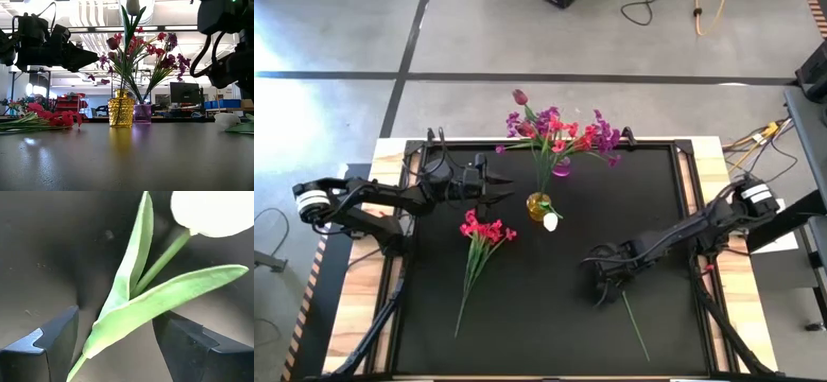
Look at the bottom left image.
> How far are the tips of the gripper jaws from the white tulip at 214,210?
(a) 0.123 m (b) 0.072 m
b
